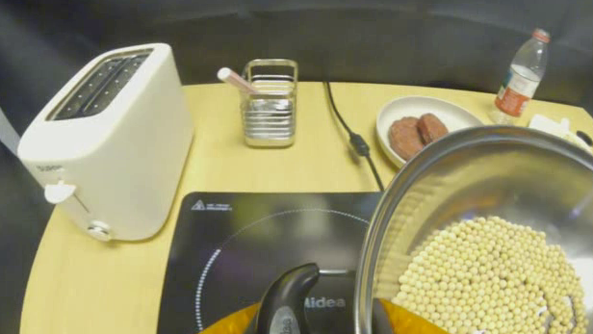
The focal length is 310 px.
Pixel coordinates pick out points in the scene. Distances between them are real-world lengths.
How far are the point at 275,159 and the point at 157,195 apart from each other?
0.18 m

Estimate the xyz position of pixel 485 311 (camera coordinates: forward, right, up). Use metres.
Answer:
(0.167, 0.134, -0.118)

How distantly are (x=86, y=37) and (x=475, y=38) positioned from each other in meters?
0.77

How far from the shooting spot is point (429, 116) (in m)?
0.47

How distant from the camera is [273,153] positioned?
0.44m

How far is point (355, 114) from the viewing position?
1.672ft

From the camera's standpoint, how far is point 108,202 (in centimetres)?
27.2

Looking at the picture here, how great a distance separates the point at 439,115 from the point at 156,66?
0.46 m

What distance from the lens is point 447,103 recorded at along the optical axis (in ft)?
1.62

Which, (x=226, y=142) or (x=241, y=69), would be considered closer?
(x=226, y=142)

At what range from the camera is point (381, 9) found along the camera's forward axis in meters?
0.46

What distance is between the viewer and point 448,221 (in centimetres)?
21.4

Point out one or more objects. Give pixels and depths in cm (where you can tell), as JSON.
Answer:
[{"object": "black cable", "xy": [353, 138]}, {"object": "white toaster", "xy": [107, 142], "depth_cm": 23.9}, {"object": "black induction cooktop", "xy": [258, 252], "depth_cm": 28.1}, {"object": "wire basket", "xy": [270, 103]}, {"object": "steel pot", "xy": [564, 191], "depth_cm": 19.2}]

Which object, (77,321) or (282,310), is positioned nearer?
(282,310)

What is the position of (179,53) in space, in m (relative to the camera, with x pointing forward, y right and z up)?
(0.510, -0.221, 0.240)

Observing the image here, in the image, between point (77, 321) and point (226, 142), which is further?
point (226, 142)

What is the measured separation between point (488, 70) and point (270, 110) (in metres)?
0.50

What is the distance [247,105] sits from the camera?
40.2 cm
